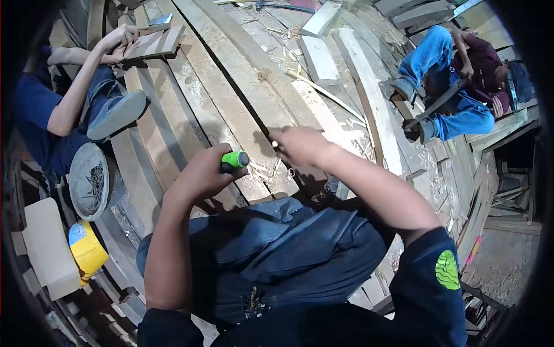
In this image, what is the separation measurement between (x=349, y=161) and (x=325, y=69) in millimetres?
502

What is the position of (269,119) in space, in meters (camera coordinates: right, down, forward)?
(-0.015, -0.170, 0.506)

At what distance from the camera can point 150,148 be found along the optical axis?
476 mm

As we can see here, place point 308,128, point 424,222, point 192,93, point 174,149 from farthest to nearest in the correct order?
point 174,149 → point 192,93 → point 308,128 → point 424,222

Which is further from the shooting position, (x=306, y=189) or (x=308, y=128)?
(x=306, y=189)

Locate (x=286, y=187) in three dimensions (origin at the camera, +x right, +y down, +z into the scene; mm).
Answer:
(33, 29, 520)

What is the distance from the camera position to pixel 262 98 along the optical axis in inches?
19.81

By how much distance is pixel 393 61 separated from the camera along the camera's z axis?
70.0 cm

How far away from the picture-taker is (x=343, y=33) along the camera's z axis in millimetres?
604

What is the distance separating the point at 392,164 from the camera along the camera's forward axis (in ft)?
2.02

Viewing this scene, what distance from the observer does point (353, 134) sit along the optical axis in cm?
65.9

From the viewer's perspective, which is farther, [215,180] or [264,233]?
[264,233]

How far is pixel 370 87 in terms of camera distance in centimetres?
61.1

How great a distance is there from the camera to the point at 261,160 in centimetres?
51.0

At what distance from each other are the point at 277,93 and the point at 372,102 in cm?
41.6

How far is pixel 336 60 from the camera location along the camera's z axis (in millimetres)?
649

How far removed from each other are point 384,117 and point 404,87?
0.17 meters

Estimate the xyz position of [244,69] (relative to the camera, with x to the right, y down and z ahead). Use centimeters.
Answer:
(-9.7, -34.4, 48.9)

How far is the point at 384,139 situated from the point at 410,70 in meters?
0.40

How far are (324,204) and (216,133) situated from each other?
37.3cm

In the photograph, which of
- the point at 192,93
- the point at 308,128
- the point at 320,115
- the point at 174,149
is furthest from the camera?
the point at 320,115

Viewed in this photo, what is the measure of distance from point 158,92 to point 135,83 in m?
0.15
